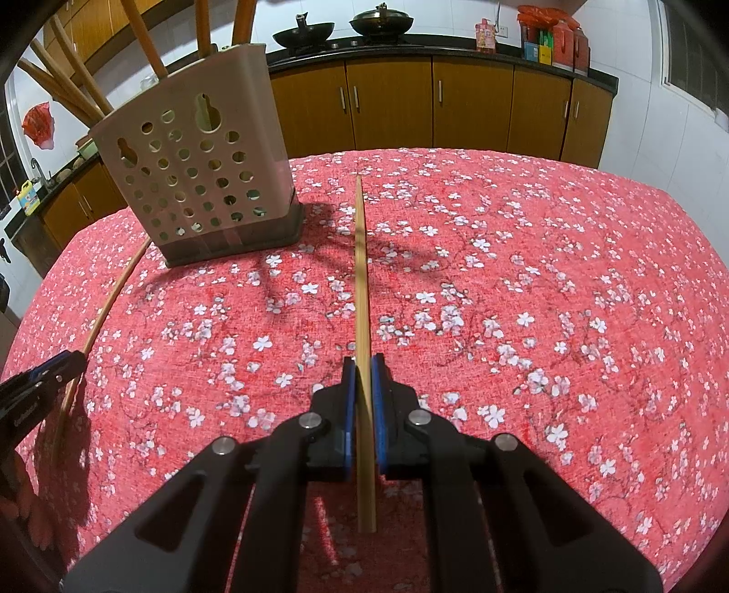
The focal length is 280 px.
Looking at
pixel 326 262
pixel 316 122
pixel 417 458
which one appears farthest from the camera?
pixel 316 122

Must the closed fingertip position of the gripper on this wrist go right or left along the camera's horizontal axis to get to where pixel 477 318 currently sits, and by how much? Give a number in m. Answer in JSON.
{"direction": "right", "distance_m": 0.060}

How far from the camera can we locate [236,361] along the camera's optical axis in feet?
0.454

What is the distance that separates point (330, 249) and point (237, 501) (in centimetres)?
16.1

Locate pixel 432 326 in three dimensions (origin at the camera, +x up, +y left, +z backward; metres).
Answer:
(-0.015, -0.036, -0.142)

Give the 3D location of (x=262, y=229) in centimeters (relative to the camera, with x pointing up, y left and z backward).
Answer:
(4.9, 7.2, -18.7)

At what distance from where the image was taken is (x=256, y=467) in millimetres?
64

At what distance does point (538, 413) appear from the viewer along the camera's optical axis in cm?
10.4

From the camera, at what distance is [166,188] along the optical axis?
5.81 inches

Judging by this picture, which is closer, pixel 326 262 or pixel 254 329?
pixel 254 329

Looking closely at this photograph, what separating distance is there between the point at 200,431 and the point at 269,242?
13.7 centimetres

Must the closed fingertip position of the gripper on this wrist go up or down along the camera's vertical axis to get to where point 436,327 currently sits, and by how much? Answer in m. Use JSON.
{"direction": "up", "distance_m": 0.021}

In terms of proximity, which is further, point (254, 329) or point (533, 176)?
point (533, 176)

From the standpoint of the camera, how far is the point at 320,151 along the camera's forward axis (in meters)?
1.200

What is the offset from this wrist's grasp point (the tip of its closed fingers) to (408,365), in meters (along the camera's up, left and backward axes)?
(0.004, -0.020, 0.000)

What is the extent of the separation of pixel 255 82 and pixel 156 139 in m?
0.071

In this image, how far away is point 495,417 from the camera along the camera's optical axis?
0.107 meters

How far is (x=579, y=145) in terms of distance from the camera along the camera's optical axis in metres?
1.081

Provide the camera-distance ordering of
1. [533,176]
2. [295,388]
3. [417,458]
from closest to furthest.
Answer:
[417,458] → [295,388] → [533,176]

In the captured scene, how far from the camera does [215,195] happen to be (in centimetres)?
16.1

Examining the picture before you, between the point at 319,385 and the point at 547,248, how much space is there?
181 mm

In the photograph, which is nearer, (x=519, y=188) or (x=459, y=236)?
(x=459, y=236)

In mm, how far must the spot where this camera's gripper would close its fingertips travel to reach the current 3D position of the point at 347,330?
27

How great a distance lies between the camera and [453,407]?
0.113 metres

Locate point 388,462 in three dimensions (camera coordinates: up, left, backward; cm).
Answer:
(-4.4, -0.7, -6.5)

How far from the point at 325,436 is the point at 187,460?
0.093 meters

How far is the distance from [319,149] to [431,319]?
4.232 ft
